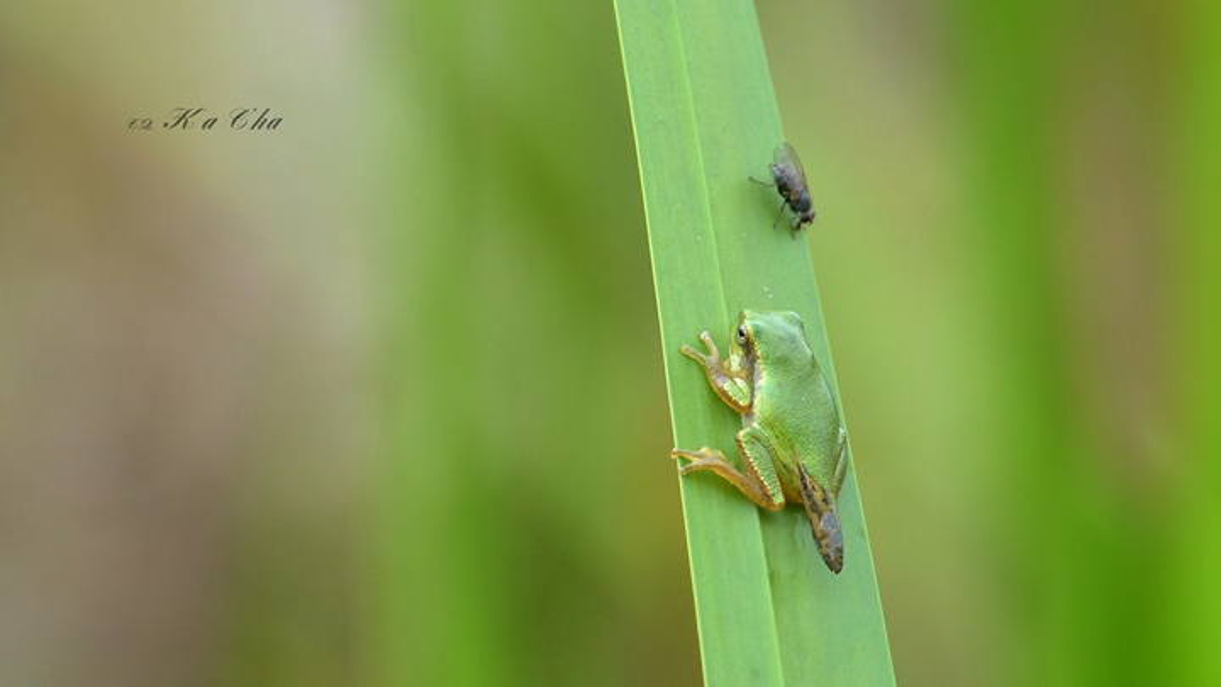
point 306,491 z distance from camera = 85 mm
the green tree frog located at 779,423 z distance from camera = 67 mm
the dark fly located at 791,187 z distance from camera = 70 mm
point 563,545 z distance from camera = 78 mm
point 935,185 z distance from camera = 82 mm
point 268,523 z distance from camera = 85 mm
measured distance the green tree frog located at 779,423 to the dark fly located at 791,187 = 20 mm
